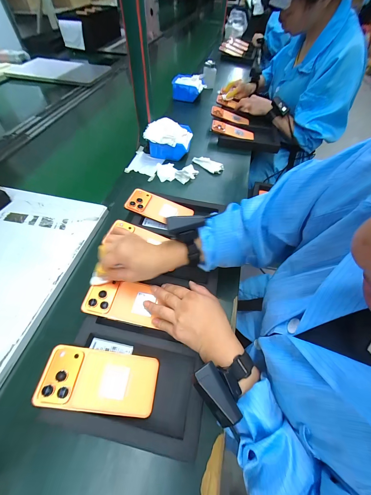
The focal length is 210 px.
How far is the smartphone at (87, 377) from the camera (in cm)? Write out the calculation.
Edge pixels: (41, 375), (155, 391)
Physical size across the line of sight ≈ 17.1 cm
Size in the image = sqrt((155 - 41)^2 + (391 - 375)^2) = 115 px
Distance = focal length * physical size / size in the image = 210 * 17.1 / 115 = 31.2 cm
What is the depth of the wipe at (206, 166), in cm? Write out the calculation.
Edge pixels: (193, 158), (223, 171)
Physical size across the line of sight ≈ 10.7 cm
Size in the image = sqrt((223 - 193)^2 + (171 - 158)^2) = 33 px
Distance = focal length * physical size / size in the image = 210 * 10.7 / 33 = 68.1 cm
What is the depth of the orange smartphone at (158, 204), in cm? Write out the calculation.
Edge pixels: (133, 191), (193, 214)
Physical size across the line of sight ≈ 16.3 cm
Size in the image = sqrt((193 - 133)^2 + (214 - 191)^2) = 64 px
Distance = focal length * physical size / size in the image = 210 * 16.3 / 64 = 53.5 cm
